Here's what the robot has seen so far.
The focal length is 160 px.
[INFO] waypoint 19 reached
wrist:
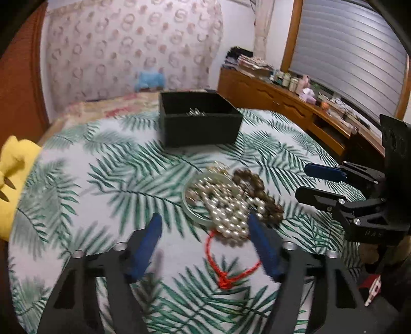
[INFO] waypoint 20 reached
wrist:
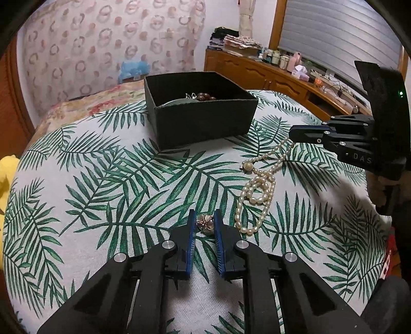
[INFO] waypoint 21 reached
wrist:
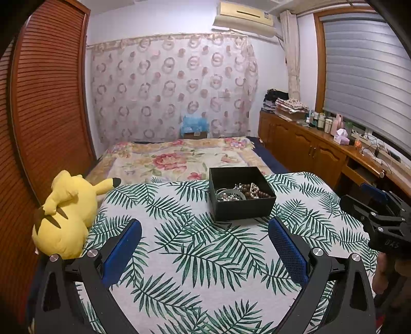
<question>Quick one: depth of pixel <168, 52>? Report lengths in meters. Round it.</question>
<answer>1.54 m.</answer>
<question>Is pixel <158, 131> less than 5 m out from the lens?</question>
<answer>Yes.</answer>
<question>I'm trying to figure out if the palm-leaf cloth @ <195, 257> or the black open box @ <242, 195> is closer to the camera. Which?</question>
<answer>The palm-leaf cloth.</answer>
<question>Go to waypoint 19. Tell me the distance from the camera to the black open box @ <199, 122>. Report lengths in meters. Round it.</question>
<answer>0.22 m.</answer>
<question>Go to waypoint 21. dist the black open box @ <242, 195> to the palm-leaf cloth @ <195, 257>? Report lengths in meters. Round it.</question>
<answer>0.17 m.</answer>
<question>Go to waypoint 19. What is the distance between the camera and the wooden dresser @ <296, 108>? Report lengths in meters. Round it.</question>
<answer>1.12 m.</answer>
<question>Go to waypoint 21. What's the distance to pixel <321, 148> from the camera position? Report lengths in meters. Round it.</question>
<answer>1.17 m.</answer>
